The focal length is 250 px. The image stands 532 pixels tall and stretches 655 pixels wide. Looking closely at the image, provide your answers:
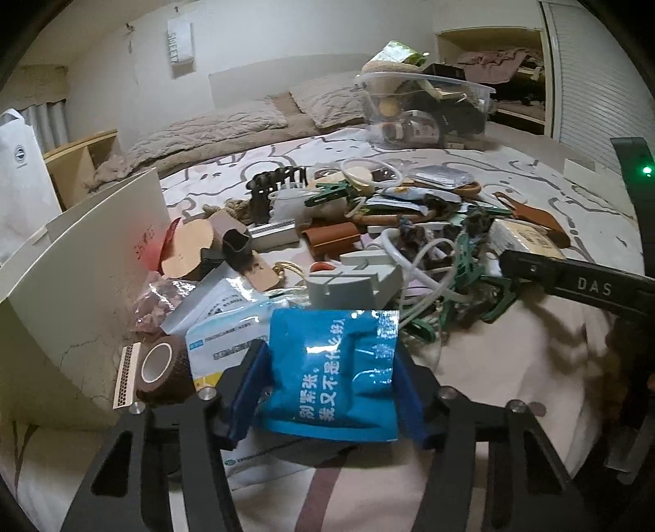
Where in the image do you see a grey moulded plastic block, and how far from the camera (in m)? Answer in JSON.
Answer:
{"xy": [352, 282], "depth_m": 0.128}

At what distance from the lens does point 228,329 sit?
129 mm

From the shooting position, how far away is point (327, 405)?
0.092m

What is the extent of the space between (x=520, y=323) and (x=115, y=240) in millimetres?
316

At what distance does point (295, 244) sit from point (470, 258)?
168mm

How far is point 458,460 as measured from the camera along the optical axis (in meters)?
0.046

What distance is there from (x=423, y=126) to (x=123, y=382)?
28.10 inches

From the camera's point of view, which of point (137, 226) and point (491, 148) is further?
point (491, 148)

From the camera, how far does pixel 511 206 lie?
19.6 cm

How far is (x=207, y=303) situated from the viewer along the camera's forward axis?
0.154 meters

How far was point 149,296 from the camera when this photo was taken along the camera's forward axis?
0.520 ft

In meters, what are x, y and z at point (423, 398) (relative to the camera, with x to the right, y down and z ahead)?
(0.033, 0.040, 0.074)

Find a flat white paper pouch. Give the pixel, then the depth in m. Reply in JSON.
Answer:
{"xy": [223, 340], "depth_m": 0.125}

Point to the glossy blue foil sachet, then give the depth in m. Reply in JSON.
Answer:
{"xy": [340, 373], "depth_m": 0.098}

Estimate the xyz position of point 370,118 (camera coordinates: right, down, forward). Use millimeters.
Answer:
(128, -455, 595)

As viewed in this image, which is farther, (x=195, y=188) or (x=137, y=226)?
(x=195, y=188)

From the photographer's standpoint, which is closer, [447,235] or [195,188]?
[447,235]

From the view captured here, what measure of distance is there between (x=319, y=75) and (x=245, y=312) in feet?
4.523

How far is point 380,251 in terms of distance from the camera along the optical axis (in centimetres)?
16.9

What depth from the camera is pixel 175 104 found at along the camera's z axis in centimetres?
86.5
